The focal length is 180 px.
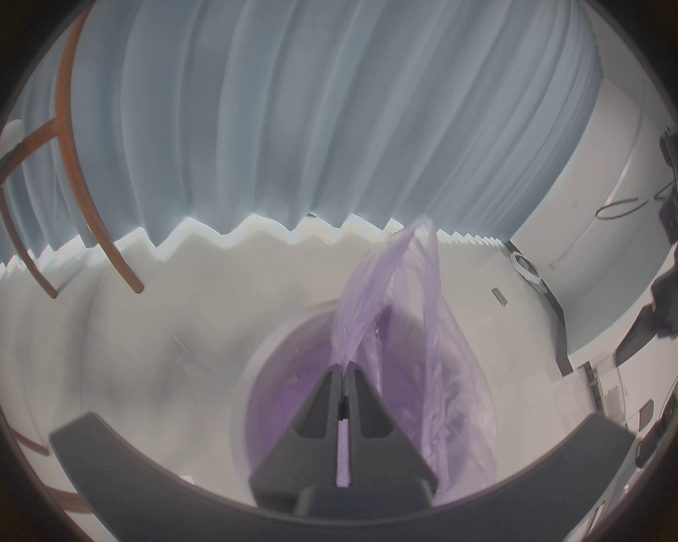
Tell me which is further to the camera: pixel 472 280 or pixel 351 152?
pixel 472 280

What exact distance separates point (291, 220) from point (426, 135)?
0.49m

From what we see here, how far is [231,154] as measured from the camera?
31.5 cm

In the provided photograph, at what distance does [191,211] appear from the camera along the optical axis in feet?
1.30

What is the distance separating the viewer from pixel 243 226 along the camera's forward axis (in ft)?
1.66

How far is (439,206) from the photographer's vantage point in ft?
2.55

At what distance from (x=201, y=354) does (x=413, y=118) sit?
31.52 inches

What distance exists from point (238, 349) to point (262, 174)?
1.365 feet

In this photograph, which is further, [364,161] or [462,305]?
[462,305]

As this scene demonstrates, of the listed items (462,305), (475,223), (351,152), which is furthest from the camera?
(475,223)

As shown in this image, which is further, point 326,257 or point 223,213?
point 326,257

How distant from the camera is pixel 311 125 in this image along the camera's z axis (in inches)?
12.56

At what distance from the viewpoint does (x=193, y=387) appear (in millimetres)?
234

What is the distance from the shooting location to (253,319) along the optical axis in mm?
357

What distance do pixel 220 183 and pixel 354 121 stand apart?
358mm

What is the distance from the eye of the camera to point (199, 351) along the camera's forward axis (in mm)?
275

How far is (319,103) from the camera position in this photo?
0.936 ft

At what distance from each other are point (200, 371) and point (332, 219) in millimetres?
533

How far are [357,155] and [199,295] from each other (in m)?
0.52

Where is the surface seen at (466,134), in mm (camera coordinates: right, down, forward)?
(469, -503, 485)

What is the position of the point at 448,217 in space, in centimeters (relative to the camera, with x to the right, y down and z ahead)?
(57.7, -28.5, 85.6)

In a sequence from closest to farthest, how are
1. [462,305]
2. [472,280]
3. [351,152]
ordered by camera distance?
[351,152], [462,305], [472,280]

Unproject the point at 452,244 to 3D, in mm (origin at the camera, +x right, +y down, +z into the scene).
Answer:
(667, -158, 963)
